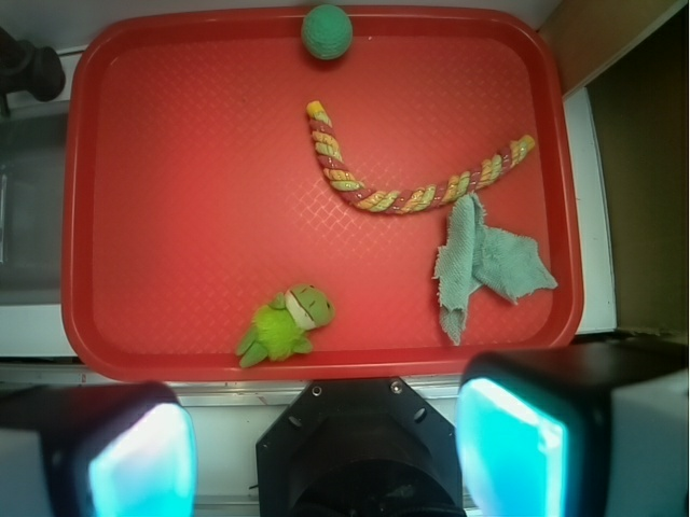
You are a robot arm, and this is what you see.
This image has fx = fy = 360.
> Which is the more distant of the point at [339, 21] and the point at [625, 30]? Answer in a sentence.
Of the point at [339, 21] and the point at [625, 30], the more remote from the camera is the point at [339, 21].
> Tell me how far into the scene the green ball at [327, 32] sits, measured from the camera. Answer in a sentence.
The camera is separated from the green ball at [327, 32] by 29 cm.
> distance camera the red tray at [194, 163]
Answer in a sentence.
Looking through the camera, the red tray at [194, 163] is about 31 cm away.
